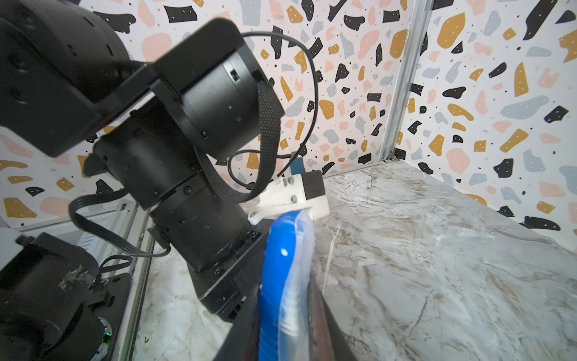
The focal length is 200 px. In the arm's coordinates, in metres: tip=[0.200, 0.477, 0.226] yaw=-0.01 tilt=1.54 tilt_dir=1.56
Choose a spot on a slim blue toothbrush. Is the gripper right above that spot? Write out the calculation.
Slim blue toothbrush: at (281, 266)
Going straight down, the gripper lands at: (285, 294)
Gap right in the picture ≈ -0.002 m
Gap up in the picture ≈ -0.006 m (measured in the arm's xy plane; from this camera angle, the point appears above the landing spot)
Picture right, in the arm's axes = (cos(yaw), sin(yaw)) = (cos(-0.01), sin(-0.01)) = (1.000, -0.010)
Picture up, in the arm's axes = (-sin(yaw), cos(yaw)) = (0.010, 1.000)
Move = gap right * picture right + gap up * picture up = -0.002 * (1.000, -0.010) + (-0.006) * (0.010, 1.000) = (-0.002, -0.006) m
Goal = tip + move = (0.200, 0.477) + (-0.002, -0.006) = (0.198, 0.471) m
Distance to move = sqrt((-0.002)^2 + (-0.006)^2) = 0.006 m
Lined up (within 0.02 m)? 0.006 < 0.02, so yes
